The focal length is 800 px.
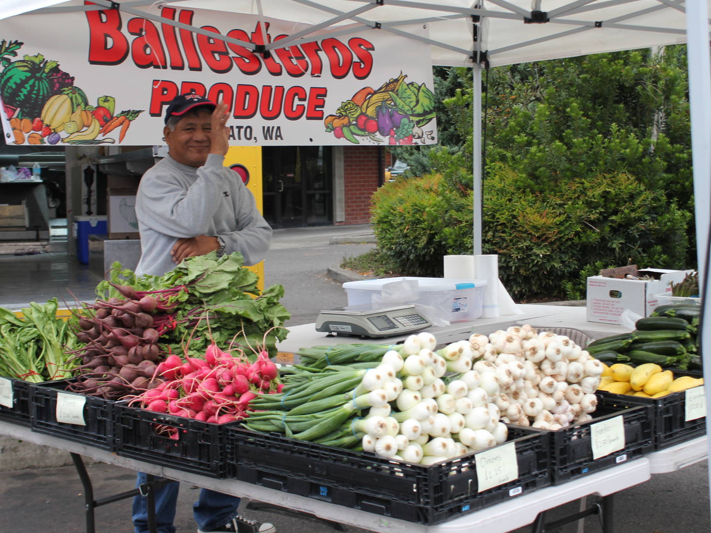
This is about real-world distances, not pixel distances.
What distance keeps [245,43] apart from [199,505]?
2.72 m

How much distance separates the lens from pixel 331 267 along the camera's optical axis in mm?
13402

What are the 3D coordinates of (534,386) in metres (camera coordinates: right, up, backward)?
(0.61, -0.41, -2.73)

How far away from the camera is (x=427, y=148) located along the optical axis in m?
16.1

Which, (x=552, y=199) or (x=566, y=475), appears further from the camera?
(x=552, y=199)

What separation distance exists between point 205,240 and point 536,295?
6.21m

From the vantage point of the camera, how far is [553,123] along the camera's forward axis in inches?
385

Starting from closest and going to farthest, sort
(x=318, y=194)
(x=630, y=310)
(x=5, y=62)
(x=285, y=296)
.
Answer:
(x=5, y=62) < (x=630, y=310) < (x=285, y=296) < (x=318, y=194)

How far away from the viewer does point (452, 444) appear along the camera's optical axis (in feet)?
7.38

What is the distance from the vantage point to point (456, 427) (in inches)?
91.8

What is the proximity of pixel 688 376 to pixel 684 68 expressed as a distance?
819 centimetres

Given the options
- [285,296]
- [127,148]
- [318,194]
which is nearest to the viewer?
[127,148]

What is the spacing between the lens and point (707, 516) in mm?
4578

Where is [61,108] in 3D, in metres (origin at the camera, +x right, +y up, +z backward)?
(-1.53, 0.82, -4.17)

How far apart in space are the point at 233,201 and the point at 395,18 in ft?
6.66

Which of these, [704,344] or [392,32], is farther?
[392,32]

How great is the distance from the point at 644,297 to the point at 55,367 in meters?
3.30

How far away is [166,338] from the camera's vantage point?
11.3ft

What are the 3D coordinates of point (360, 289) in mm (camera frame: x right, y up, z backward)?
(30, -133, -4601)

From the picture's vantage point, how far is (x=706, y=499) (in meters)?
4.90

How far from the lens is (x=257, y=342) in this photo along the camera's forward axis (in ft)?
11.2

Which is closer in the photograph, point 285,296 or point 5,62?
point 5,62

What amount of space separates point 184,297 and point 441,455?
1.61 m
